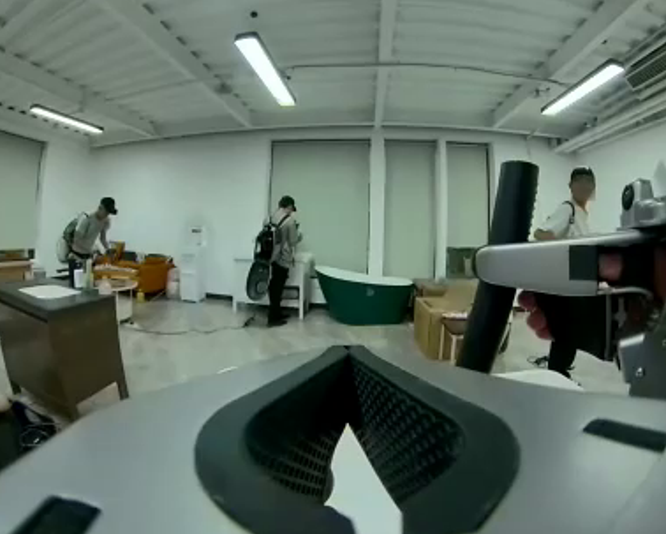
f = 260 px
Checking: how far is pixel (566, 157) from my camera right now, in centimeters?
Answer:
I'd estimate 319.7 cm.
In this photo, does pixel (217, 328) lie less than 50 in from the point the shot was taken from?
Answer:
no
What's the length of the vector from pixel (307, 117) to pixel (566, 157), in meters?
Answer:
approx 4.243 m
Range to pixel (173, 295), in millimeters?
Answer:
It's roughly 3879 mm from the lens.
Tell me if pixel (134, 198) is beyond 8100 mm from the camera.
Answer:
no
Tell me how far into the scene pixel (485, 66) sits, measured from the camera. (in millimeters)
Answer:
Roughly 1994 mm from the viewpoint.
